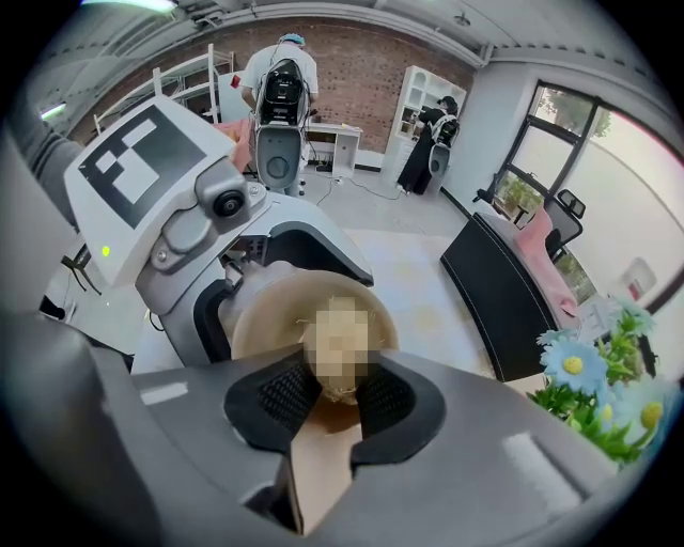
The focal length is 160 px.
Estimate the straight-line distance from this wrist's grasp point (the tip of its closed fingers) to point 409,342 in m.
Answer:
0.106

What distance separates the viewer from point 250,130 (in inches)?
60.97

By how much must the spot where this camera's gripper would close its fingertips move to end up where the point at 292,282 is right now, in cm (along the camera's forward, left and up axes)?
(1.8, 3.2, 4.1)

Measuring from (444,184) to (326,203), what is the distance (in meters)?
2.479

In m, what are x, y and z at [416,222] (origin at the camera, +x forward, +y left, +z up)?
(1.847, -0.924, 0.554)

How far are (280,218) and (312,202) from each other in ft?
6.049

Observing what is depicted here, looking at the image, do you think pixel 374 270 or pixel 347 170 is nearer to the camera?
pixel 374 270

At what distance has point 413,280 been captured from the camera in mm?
221

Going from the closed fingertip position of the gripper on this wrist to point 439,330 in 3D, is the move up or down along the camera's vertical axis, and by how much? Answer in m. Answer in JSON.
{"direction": "down", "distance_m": 0.026}

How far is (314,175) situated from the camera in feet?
7.300

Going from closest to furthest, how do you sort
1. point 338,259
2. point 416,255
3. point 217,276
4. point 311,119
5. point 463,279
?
point 217,276 → point 338,259 → point 463,279 → point 416,255 → point 311,119

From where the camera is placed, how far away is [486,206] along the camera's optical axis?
1883 millimetres

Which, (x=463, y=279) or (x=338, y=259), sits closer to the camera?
(x=338, y=259)

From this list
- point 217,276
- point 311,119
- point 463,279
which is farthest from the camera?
point 311,119

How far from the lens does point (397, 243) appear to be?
0.266 metres

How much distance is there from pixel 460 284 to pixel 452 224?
2.349 m

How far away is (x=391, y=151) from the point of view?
88.28 inches

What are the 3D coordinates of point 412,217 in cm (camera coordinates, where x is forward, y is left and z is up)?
(190.0, -89.5, 63.7)

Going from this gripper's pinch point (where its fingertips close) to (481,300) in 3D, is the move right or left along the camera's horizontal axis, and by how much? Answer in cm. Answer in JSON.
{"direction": "right", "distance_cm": 19.5}

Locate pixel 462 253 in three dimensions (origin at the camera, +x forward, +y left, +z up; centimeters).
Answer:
(20.1, -17.5, 2.0)

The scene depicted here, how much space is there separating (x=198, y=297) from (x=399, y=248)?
26.2 cm

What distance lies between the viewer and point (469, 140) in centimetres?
187.6

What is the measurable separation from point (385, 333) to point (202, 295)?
143 mm

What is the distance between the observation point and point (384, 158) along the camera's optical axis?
2.539 m

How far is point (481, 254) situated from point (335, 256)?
0.617 feet

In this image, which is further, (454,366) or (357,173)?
(357,173)

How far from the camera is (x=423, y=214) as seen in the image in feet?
6.582
